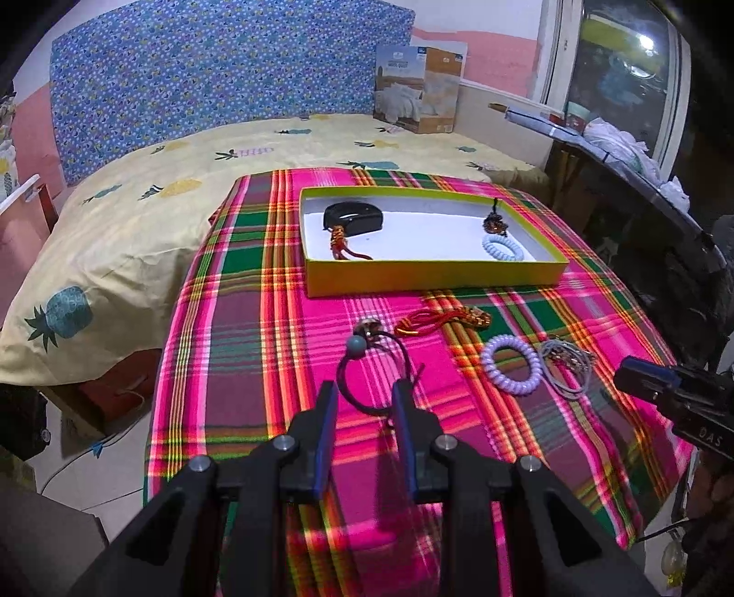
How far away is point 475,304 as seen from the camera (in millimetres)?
230

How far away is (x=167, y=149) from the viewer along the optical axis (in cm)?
78.1

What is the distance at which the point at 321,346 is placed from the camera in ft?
0.602

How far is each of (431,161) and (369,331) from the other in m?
0.844

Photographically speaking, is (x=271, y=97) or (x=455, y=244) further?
(x=271, y=97)

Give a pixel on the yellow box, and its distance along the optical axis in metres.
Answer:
(431,278), 0.223 metres

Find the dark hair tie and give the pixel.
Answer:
(372, 368)

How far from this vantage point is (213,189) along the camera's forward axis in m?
0.522

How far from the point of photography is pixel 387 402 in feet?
0.531

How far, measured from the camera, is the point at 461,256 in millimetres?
277

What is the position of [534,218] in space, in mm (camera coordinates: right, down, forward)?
(296, -167, 403)

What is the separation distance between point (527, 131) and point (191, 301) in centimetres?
154.9

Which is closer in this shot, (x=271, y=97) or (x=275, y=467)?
(x=275, y=467)

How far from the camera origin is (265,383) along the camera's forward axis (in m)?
0.160

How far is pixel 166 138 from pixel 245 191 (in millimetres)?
1087

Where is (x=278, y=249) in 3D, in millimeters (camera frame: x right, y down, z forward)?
(-80, -63, 254)

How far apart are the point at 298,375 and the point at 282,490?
106 millimetres

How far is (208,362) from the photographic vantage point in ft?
0.531
